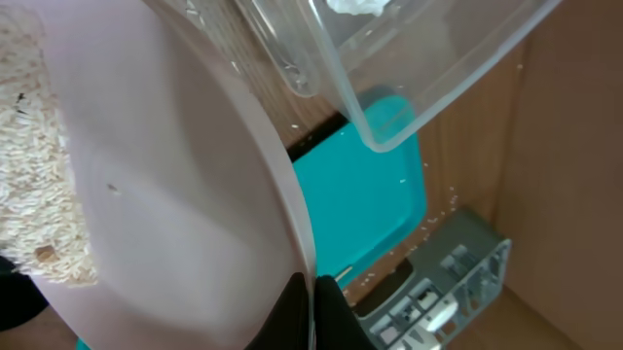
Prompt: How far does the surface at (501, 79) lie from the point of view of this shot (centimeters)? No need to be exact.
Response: 45cm from the camera.

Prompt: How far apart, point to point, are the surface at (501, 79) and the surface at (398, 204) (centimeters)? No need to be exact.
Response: It comes to 23cm.

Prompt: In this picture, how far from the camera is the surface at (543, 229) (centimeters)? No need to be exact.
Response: The surface at (543, 229) sits about 68cm away.

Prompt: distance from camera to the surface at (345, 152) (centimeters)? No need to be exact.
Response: About 35cm from the camera.

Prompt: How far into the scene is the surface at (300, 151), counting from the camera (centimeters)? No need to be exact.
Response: Depth: 32cm.

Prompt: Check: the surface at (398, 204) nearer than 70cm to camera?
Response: Yes.

